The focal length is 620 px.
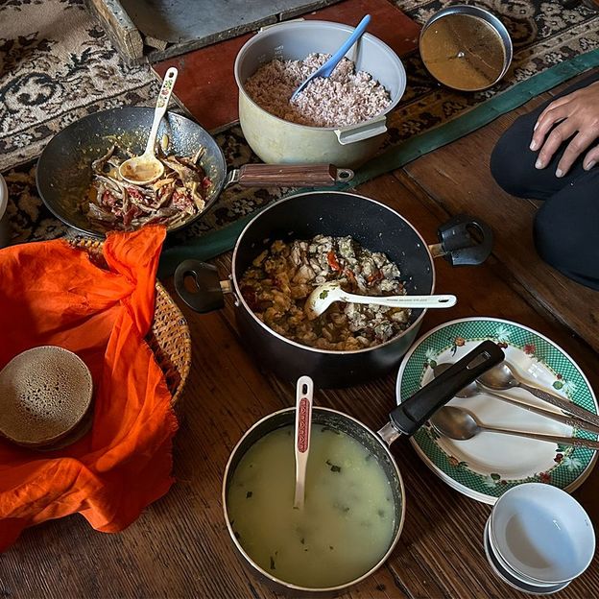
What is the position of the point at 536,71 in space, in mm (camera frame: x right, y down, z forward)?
(529, -510, 1385)

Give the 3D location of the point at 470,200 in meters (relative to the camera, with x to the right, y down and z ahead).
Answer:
(0.32, -0.19, 1.16)

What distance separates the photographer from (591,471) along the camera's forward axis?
842 mm

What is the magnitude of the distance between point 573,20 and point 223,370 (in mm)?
1253

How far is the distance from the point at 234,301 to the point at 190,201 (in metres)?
0.31

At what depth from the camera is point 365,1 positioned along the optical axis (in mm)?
1515

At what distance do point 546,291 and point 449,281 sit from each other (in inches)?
6.6

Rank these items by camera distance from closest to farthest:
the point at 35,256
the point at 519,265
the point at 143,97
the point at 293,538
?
1. the point at 293,538
2. the point at 35,256
3. the point at 519,265
4. the point at 143,97

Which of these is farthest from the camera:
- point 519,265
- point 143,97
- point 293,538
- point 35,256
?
point 143,97

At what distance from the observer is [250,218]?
3.61 feet

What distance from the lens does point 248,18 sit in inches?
56.9

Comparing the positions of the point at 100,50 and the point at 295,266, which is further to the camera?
the point at 100,50

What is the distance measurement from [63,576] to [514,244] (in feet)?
2.85

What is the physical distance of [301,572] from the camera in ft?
2.26

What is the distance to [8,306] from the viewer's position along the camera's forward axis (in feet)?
2.84

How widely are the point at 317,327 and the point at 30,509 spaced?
1.42 ft

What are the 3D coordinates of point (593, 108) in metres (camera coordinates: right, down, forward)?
(0.50, -0.32, 1.04)

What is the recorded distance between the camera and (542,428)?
0.85 metres

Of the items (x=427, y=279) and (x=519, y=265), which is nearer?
(x=427, y=279)

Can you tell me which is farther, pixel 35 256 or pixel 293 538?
pixel 35 256

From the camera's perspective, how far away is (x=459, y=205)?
114 centimetres

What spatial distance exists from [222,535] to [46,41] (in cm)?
114

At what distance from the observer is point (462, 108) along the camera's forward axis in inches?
51.1
